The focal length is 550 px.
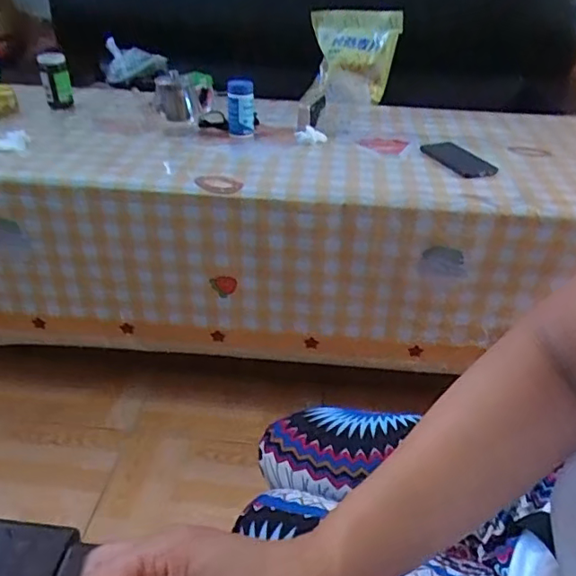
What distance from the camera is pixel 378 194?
3.079 feet

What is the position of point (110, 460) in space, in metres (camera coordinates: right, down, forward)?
(-0.347, 0.338, 1.068)

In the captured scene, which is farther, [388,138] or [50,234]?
[388,138]

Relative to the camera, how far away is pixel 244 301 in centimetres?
104.2

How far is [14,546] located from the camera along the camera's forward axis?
1.337ft

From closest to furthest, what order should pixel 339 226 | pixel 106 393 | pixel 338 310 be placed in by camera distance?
pixel 339 226, pixel 338 310, pixel 106 393

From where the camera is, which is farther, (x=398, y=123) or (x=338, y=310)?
(x=398, y=123)

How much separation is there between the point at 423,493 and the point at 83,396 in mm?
1000

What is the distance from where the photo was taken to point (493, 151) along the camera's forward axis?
1.091 meters

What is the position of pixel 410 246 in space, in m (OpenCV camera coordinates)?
(0.211, -0.072, 0.941)

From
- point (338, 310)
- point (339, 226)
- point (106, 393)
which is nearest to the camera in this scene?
point (339, 226)

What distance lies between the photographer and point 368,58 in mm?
1570

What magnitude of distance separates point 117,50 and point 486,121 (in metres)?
0.975

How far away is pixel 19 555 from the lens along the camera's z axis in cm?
40.3

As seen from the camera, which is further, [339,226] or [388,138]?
[388,138]

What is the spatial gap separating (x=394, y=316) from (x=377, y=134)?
1.297 ft

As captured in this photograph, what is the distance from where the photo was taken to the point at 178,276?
101.2cm

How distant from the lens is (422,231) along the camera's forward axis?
3.022 feet

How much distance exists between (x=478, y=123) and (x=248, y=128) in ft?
1.655

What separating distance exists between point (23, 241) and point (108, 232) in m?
0.173

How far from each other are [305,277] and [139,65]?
0.884 metres

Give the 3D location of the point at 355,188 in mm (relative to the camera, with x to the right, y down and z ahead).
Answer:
(116, -170, 938)

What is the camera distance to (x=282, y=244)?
37.83 inches
